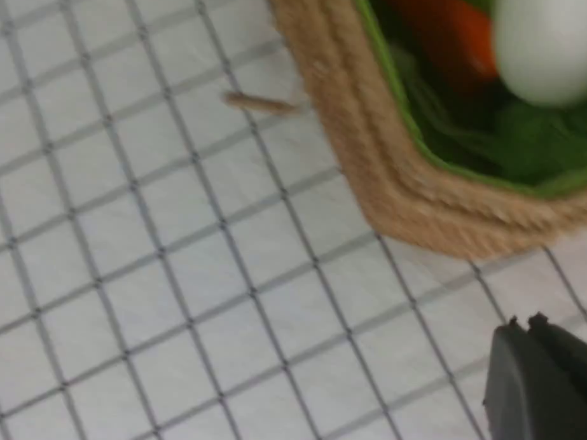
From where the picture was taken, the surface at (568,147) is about 26.9 cm away.
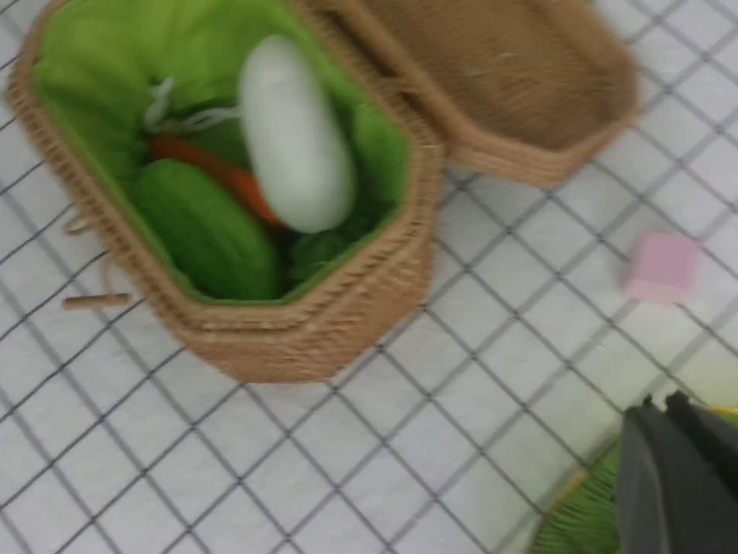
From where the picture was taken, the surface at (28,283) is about 50.5 cm away.
